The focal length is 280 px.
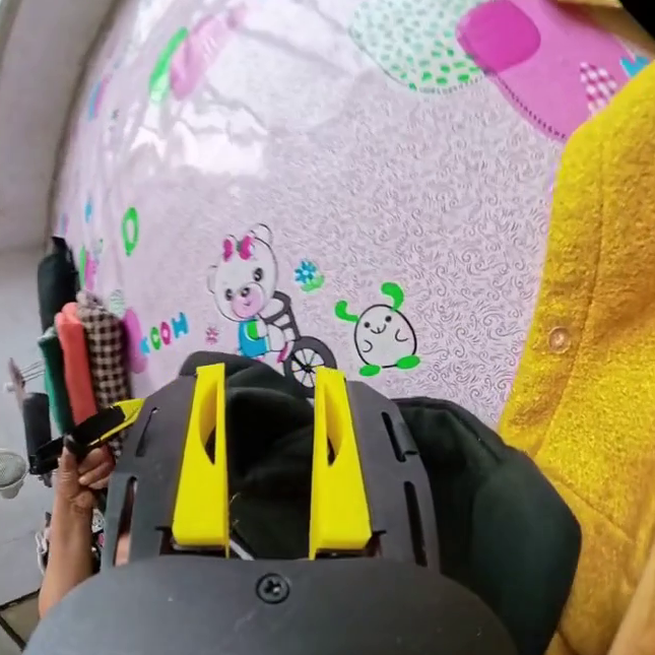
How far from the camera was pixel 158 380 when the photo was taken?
418 millimetres

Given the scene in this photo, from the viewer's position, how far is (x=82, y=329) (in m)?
0.41

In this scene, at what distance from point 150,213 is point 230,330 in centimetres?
26.3

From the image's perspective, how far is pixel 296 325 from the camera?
0.760ft

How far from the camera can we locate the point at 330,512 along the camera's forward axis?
0.06 meters

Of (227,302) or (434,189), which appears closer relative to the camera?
(434,189)

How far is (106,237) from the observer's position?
1.693 ft

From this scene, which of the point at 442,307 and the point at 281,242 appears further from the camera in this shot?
the point at 281,242

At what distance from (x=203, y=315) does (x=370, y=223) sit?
220 millimetres

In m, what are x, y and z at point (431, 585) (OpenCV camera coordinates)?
(0.025, 0.050, 0.041)

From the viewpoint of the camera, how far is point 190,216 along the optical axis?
0.997 ft

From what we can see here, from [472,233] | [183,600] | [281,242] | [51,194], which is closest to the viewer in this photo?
[183,600]

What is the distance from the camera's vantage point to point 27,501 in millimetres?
966

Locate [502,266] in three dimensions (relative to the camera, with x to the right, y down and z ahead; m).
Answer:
(0.098, -0.036, 0.145)

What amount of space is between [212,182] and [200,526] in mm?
317

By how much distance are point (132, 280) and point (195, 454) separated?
505mm

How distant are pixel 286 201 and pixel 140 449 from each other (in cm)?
21.1

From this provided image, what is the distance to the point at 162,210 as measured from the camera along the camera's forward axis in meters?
0.34

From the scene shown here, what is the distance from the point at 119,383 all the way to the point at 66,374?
0.377 feet

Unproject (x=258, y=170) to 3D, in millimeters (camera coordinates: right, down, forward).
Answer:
(-56, -144, 233)

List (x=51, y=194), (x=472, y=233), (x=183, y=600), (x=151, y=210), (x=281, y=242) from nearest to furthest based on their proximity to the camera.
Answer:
(x=183, y=600) → (x=472, y=233) → (x=281, y=242) → (x=151, y=210) → (x=51, y=194)

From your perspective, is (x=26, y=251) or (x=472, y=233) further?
(x=26, y=251)

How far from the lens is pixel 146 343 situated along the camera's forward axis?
0.43 meters
